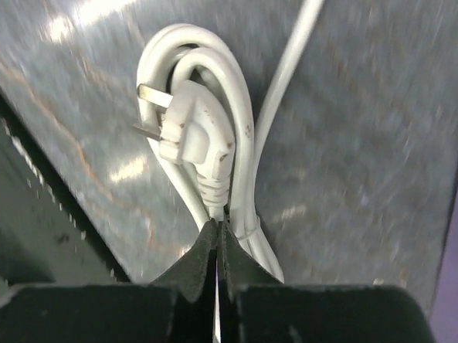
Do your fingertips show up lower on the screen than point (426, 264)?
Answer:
No
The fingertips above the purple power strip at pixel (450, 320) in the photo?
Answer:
Yes
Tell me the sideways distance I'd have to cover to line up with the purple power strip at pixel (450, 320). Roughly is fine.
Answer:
Right: 5 in
